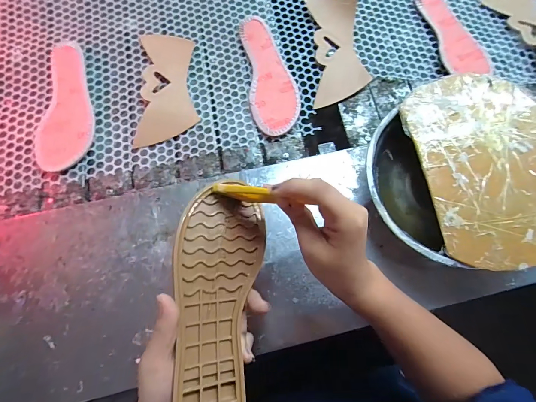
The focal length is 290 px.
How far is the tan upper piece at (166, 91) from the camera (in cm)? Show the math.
Opposite edges: (165, 35), (158, 143)
Actual size: about 18.1 cm
Size in the image = sqrt((165 - 158)^2 + (143 - 35)^2) = 108 px
Depth = focal length * actual size / size in the image = 290 * 18.1 / 108 = 48.6 cm
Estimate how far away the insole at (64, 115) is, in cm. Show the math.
Opposite edges: (75, 43), (49, 172)
Actual size: about 21.0 cm
Size in the image = sqrt((75 - 49)^2 + (172 - 43)^2) = 132 px
Depth = focal length * actual size / size in the image = 290 * 21.0 / 132 = 46.1 cm
